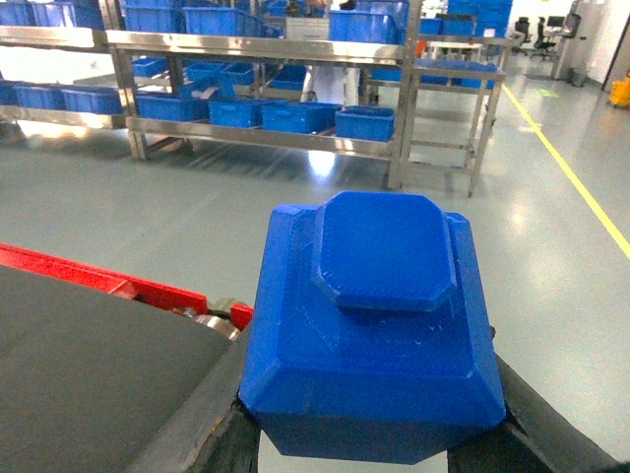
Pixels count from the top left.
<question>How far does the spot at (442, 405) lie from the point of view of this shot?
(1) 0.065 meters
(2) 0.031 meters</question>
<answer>(1) 0.065 meters</answer>
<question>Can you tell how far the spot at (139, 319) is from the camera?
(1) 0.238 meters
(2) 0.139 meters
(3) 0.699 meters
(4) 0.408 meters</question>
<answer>(4) 0.408 meters</answer>
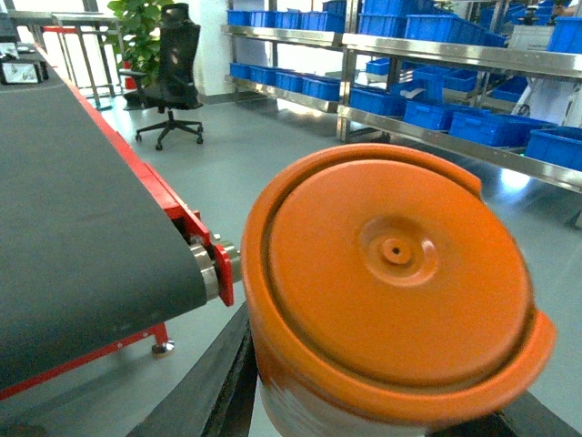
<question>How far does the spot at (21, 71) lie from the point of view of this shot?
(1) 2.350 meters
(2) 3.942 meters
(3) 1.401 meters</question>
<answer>(3) 1.401 meters</answer>
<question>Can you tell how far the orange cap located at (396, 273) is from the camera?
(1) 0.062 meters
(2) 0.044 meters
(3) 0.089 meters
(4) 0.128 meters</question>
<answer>(1) 0.062 meters</answer>
